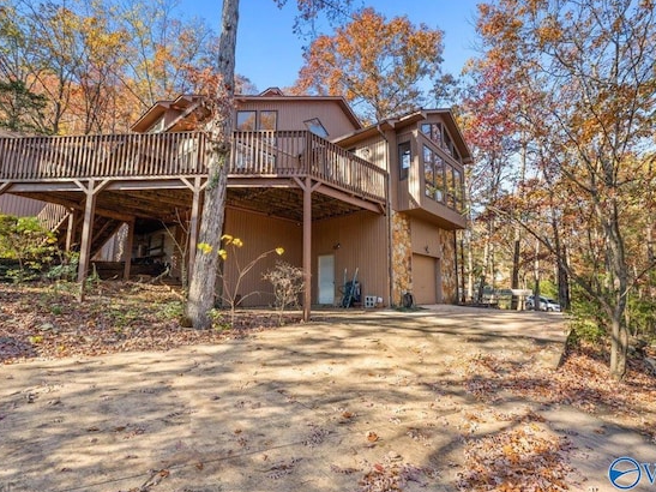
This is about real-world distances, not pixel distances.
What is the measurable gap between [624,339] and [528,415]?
292cm

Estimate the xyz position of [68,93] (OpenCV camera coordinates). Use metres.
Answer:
(-13.14, -7.80, 19.80)

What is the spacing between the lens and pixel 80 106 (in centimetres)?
2084

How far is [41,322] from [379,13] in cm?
2200

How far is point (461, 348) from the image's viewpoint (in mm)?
6125

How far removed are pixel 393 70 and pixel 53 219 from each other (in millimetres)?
17973

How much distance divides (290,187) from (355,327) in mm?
3868

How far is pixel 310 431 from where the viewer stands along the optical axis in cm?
337

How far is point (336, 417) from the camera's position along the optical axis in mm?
3676

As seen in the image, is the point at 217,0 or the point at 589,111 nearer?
the point at 589,111

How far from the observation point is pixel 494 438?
3.36 metres

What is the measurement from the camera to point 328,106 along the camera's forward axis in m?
14.4

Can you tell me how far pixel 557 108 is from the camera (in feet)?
21.1

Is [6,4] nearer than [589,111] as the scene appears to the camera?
No

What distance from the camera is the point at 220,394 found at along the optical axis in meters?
4.14

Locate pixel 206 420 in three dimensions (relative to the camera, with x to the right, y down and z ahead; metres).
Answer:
(-1.11, 1.61, 3.53)

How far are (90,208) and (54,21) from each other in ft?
46.8

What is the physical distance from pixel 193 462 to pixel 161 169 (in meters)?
7.93

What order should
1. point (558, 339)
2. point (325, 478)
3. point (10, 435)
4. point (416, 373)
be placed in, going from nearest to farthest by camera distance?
point (325, 478), point (10, 435), point (416, 373), point (558, 339)

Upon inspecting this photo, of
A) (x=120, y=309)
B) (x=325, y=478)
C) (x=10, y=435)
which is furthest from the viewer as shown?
(x=120, y=309)

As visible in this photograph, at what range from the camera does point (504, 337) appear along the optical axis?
6517mm

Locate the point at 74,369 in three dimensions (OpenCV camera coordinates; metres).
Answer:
(-3.15, 1.54, 4.86)

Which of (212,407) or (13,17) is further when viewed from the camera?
(13,17)
